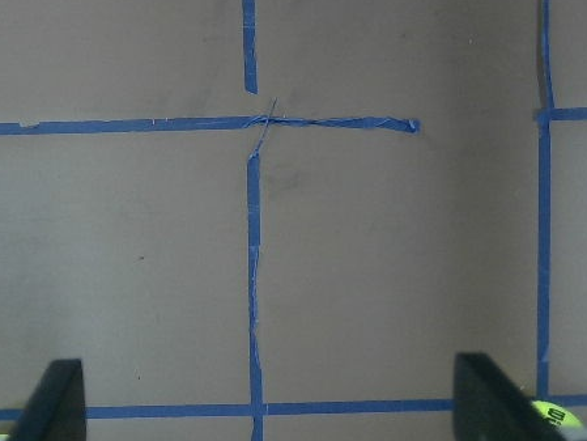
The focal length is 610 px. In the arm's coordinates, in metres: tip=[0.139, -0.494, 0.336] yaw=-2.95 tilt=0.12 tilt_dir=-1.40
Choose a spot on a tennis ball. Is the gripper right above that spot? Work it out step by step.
Tennis ball: pixel (566, 420)
Spot straight below the gripper: (237, 230)
Error right in the picture ~ 0.258 m
Error up in the picture ~ -0.156 m
Picture right, in the arm's axes = (cos(yaw), sin(yaw)) = (cos(-2.95), sin(-2.95)) = (-0.982, -0.190)
Picture up, in the arm's axes = (-sin(yaw), cos(yaw)) = (0.190, -0.982)
Move = error right * picture right + error up * picture up = 0.258 * (-0.982, -0.190) + (-0.156) * (0.190, -0.982) = (-0.283, 0.104) m
Target = tip + move = (0.139, -0.494) + (-0.283, 0.104) = (-0.144, -0.390) m
Length of the move = sqrt((-0.283)**2 + 0.104**2) = 0.302 m
Lined up (within 0.02 m)? 0.302 >= 0.02, so no
